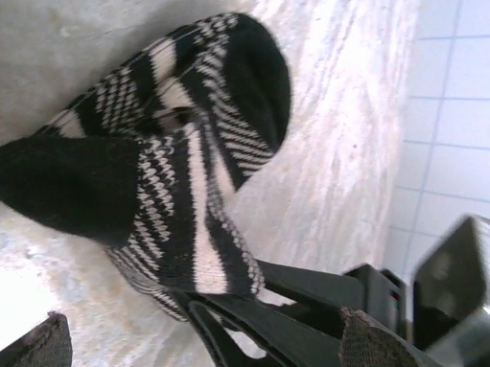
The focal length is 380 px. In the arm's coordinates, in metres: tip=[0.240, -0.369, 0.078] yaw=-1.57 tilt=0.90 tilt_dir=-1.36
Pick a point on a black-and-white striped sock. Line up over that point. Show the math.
Black-and-white striped sock: at (184, 155)
Spot straight below the gripper: (56, 257)
Error right in the image ≈ 0.012 m
Error up in the image ≈ 0.042 m
Image right, in the arm's axes = (cos(yaw), sin(yaw)) = (cos(-1.57), sin(-1.57)) = (0.001, -1.000)
Image up, in the arm's axes = (-sin(yaw), cos(yaw)) = (1.000, 0.001)
Move = error right × image right + error up × image up = 0.012 × (0.001, -1.000) + 0.042 × (1.000, 0.001) = (0.042, -0.012) m
Goal = tip + move = (0.240, -0.369) + (0.042, -0.012) = (0.282, -0.381) m
Length of the move = √(0.042² + (-0.012)²) = 0.044 m
Lined up to begin with (within 0.02 m)? 0.044 ≥ 0.02, so no
